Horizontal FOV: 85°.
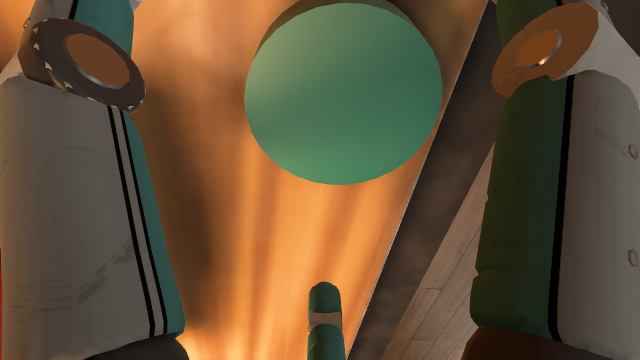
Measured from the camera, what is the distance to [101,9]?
6.6 cm

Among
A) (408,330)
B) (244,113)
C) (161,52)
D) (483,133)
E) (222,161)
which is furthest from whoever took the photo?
(408,330)

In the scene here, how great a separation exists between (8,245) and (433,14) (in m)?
0.188

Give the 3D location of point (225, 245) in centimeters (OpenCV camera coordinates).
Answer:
(-7.7, 5.4, 28.5)

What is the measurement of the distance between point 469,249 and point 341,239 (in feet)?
4.389

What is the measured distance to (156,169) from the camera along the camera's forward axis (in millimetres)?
235

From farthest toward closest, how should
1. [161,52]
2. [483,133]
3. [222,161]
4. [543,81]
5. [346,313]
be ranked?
1. [346,313]
2. [483,133]
3. [222,161]
4. [161,52]
5. [543,81]

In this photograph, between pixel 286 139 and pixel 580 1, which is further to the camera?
pixel 286 139

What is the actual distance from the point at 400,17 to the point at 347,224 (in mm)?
160

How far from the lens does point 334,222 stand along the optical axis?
26.9 centimetres

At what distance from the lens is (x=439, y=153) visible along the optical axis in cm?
29.1

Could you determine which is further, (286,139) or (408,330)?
(408,330)

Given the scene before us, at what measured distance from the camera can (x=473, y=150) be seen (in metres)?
0.289

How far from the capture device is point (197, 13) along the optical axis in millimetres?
174

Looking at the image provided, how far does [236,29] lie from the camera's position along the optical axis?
0.179 m

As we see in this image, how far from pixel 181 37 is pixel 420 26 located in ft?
0.408

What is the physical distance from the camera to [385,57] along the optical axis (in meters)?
0.161

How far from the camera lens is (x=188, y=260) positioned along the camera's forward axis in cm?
29.6

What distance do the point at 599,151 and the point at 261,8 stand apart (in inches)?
6.51

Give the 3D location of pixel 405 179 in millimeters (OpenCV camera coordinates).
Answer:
(60, 0, 243)

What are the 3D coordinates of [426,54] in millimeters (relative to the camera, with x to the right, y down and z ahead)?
(49, -58, 161)

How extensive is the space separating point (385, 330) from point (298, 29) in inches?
16.98

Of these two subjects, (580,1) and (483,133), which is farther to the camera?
(483,133)
